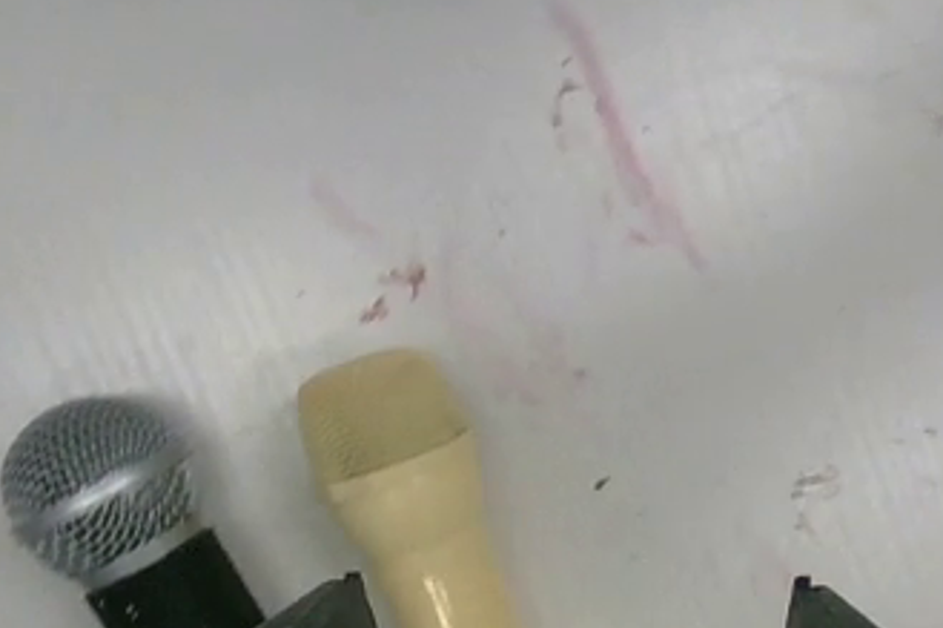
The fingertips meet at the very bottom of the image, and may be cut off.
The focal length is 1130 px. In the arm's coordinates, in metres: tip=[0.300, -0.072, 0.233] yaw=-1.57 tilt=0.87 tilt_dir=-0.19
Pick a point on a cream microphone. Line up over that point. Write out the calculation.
Cream microphone: at (385, 431)
Spot straight below the gripper: (472, 525)
Gap right in the picture ≈ -0.024 m
Gap up in the picture ≈ 0.027 m
Picture right, in the arm's axes = (cos(yaw), sin(yaw)) = (cos(-1.57), sin(-1.57)) = (0.001, -1.000)
Picture up, in the arm's axes = (-sin(yaw), cos(yaw)) = (1.000, 0.001)
Move = gap right × picture right + gap up × picture up = -0.024 × (0.001, -1.000) + 0.027 × (1.000, 0.001) = (0.027, 0.024) m
Target = tip + move = (0.300, -0.072) + (0.027, 0.024) = (0.327, -0.048) m
Length of the move = √(0.027² + 0.024²) = 0.036 m
Lined up before moving (within 0.02 m)? 0.036 ≥ 0.02, so no
